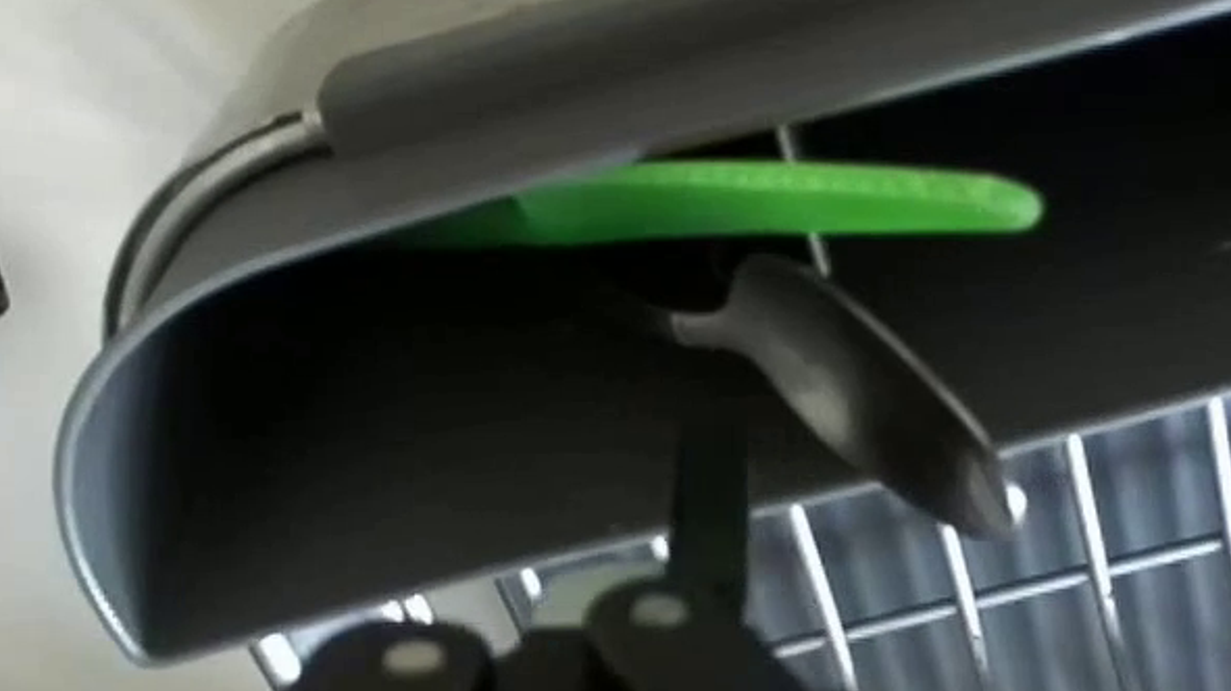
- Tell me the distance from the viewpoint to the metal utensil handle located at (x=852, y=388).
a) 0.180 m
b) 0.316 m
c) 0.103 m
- a
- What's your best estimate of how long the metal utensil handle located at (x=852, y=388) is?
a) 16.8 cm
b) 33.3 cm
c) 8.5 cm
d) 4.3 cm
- d
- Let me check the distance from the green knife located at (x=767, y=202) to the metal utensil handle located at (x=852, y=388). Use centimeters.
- 2.4 cm
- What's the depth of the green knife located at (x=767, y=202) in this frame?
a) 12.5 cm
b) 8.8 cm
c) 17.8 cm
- c
